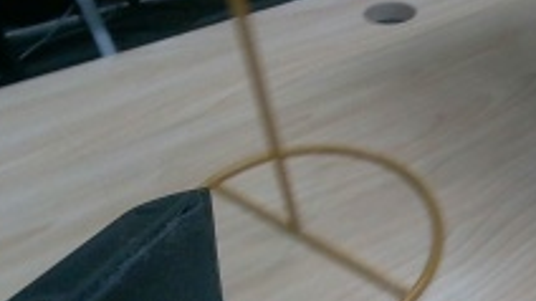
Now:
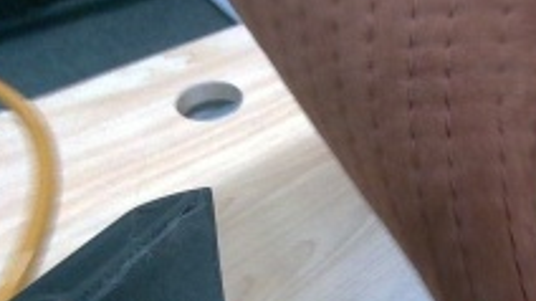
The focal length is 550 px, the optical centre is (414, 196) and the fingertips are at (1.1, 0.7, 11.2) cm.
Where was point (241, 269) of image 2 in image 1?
[432, 110]
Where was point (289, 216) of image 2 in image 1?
[470, 79]
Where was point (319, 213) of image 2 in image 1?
[495, 78]
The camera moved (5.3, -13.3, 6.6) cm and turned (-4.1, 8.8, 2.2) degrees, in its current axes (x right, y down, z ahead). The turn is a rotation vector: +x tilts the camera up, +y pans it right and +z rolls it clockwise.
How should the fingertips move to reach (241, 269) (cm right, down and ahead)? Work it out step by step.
Same point in image 1: (432, 110)
Lens distortion: small
Without the rotation = (432, 110) rotated by (4.1, -8.8, -2.2) degrees = (343, 69)
Shift in y = 69 - 269 = -200 px
Pixels from centre = 69 - 196 = -127 px
Depth = (focal length * move down - pixels from centre * move ahead) / shift = (550 * (-13.3) - (-127) * 6.6) / (-200) = (-7315 - (-838.2)) / (-200) = -6476.8 / (-200) = 32.4 cm
Right of the camera = (x - centre x) * depth / focal length = (241 - 414) * 32.4 / 550 = -10.2 cm
Down from the camera = (y - centre y) * depth / focal length = (269 - 196) * 32.4 / 550 = 4.3 cm
From the fingertips = (right, down, depth) - fingertips = (-10.2, 4.3, 32.4) - (1.1, 0.7, 11.2) = (-11.3, 3.6, 21.2) cm
Would closing now pinch that exact spot? no
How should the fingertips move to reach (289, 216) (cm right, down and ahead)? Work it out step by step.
Same point in image 1: (470, 79)
Lens distortion: small
Without the rotation = (470, 79) rotated by (4.1, -8.8, -2.2) degrees = (380, 37)
Shift in y = 37 - 216 = -179 px
Pixels from centre = 37 - 196 = -159 px
Depth = (focal length * move down - pixels from centre * move ahead) / shift = (550 * (-13.3) - (-159) * 6.6) / (-179) = (-7315 - (-1049.4)) / (-179) = -6265.6 / (-179) = 35.0 cm
Right of the camera = (x - centre x) * depth / focal length = (289 - 414) * 35.0 / 550 = -8.0 cm
Down from the camera = (y - centre y) * depth / focal length = (216 - 196) * 35.0 / 550 = 1.3 cm
From the fingertips = (right, down, depth) - fingertips = (-8.0, 1.3, 35.0) - (1.1, 0.7, 11.2) = (-9.1, 0.6, 23.8) cm
Would closing now pinch that exact spot? no
